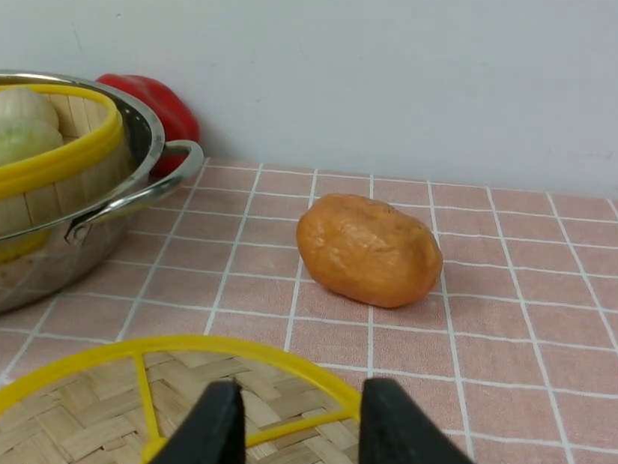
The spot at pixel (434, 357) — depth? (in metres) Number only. 0.375
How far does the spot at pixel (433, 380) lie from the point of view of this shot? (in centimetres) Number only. 35.8
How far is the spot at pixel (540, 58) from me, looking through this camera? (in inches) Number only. 20.7
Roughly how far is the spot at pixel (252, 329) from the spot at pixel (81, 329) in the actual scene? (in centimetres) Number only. 9.7
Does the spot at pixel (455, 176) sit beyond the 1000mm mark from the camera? No.
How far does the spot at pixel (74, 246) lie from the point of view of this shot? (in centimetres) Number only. 37.8
